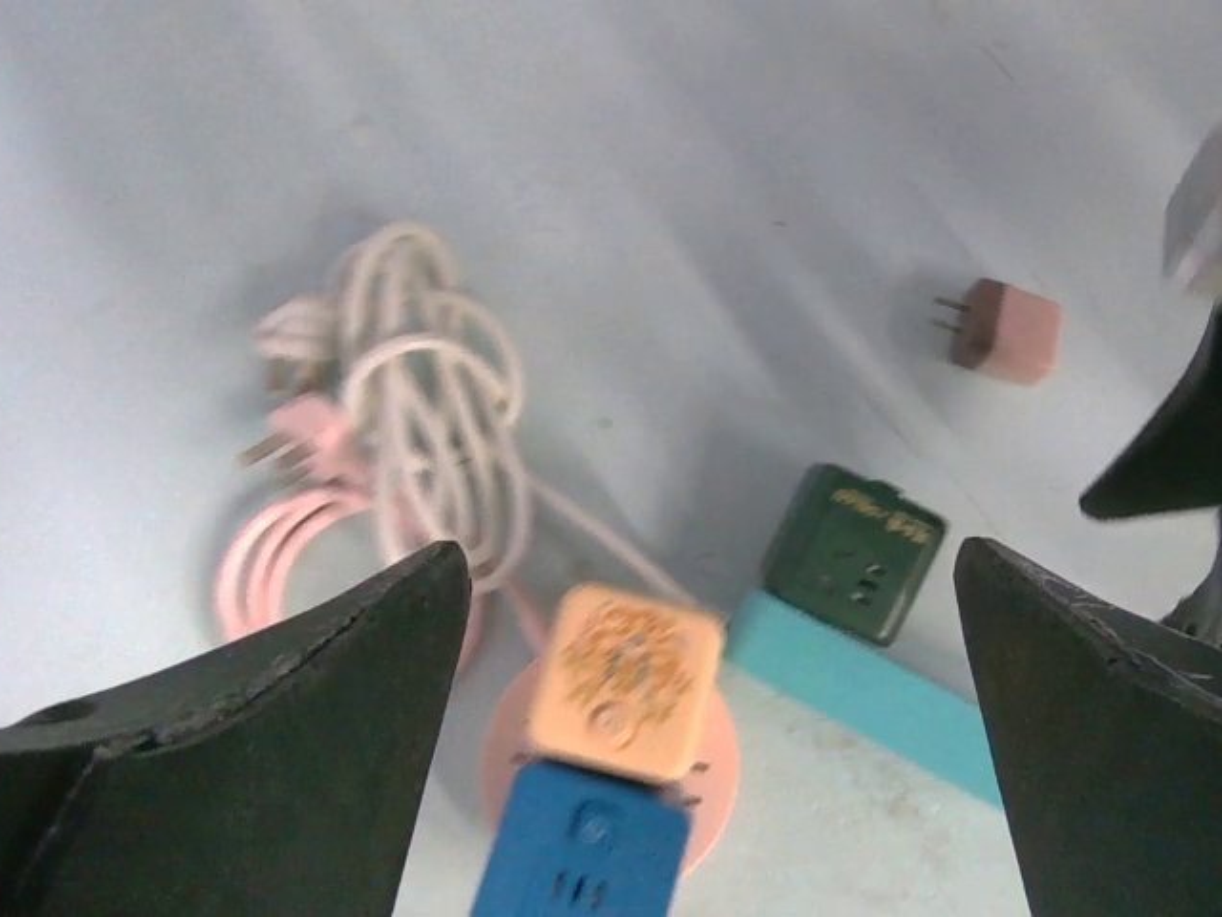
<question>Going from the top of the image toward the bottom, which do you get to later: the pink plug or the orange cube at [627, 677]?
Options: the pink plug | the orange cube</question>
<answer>the orange cube</answer>
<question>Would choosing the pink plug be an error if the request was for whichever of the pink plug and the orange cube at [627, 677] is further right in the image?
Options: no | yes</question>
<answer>no</answer>
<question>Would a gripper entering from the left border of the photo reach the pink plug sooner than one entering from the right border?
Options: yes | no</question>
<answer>no</answer>
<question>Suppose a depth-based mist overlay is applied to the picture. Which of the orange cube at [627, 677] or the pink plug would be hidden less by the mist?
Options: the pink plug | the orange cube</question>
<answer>the orange cube</answer>
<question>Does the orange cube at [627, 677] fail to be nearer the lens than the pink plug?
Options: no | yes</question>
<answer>no</answer>
